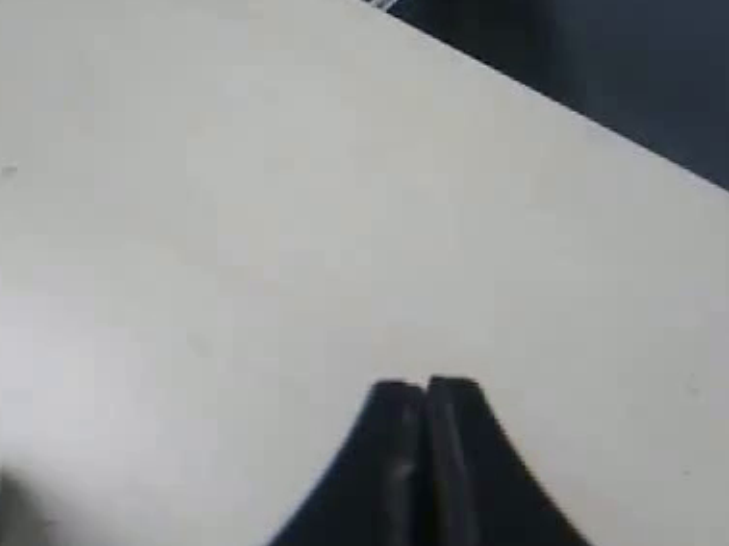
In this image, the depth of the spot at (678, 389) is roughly 14.9 in.
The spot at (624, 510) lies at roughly 14.1 in from the camera.
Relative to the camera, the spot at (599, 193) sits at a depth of 16.9 in.
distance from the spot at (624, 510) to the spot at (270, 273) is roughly 6.9 in
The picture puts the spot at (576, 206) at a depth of 16.8 in.
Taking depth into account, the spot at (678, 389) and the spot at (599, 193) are 3.9 in apart.
